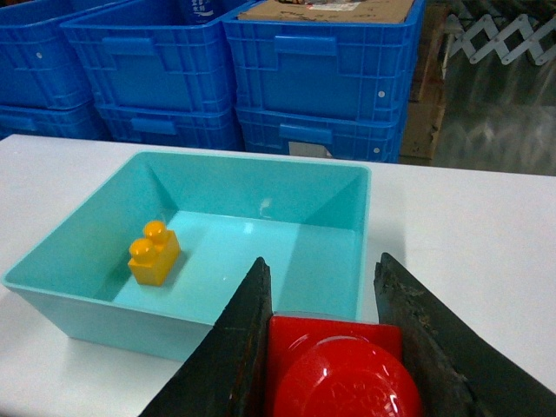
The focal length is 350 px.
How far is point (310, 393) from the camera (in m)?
0.063
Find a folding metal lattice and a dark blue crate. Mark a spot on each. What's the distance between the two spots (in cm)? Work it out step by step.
Folding metal lattice: at (497, 36), depth ≈ 117.8 cm
Dark blue crate: at (348, 71), depth ≈ 57.0 cm
Difference in the image plane ≈ 72.4 cm
Depth difference = 117.8 - 57.0 = 60.8 cm
Straight-line distance = √(difference in the image plane² + depth difference²) = √(72.4² + 60.8²) = 94.5 cm
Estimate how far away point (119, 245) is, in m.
0.449
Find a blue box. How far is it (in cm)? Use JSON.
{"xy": [145, 60], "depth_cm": 63.8}
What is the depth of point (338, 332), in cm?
7.7
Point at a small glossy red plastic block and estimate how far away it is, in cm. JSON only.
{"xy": [331, 368], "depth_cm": 6.6}
